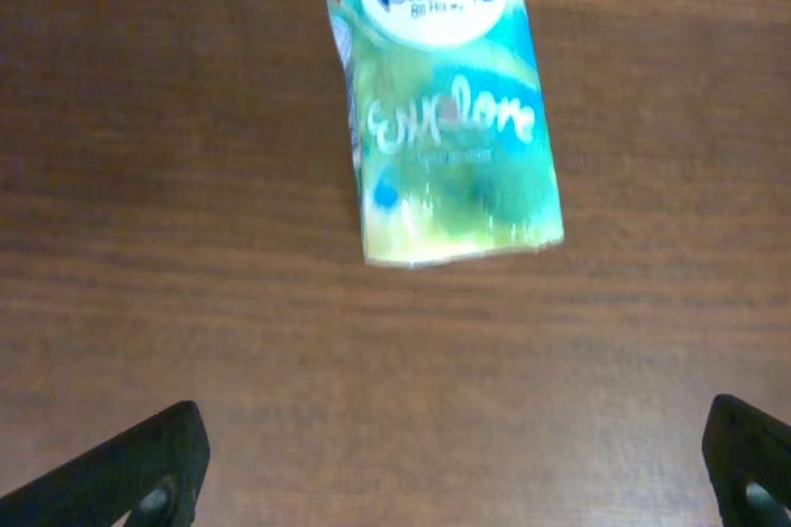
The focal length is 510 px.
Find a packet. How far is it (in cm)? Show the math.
Position in the image: (429, 21)
Edges: (350, 124), (542, 96)
Size in the image = sqrt((542 - 350)^2 + (124 - 96)^2) = 194 px
Actual size ≈ 4.9 cm
Distance = focal length * actual size / size in the image = 510 * 4.9 / 194 = 12.9 cm
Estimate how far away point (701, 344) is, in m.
0.163
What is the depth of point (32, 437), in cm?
15.4
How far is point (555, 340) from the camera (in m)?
0.161
